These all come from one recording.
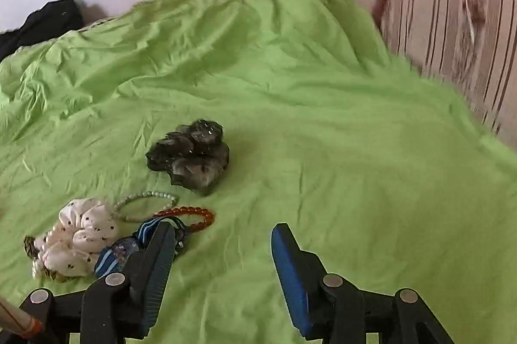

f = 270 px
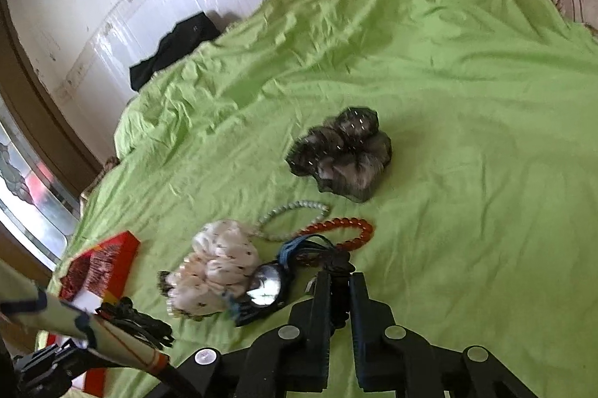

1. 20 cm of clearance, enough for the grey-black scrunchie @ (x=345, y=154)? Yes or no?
Yes.
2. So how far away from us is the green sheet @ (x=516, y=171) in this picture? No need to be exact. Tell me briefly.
Around 18 cm.
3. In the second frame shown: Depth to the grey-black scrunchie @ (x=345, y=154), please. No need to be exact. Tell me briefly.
Approximately 23 cm.
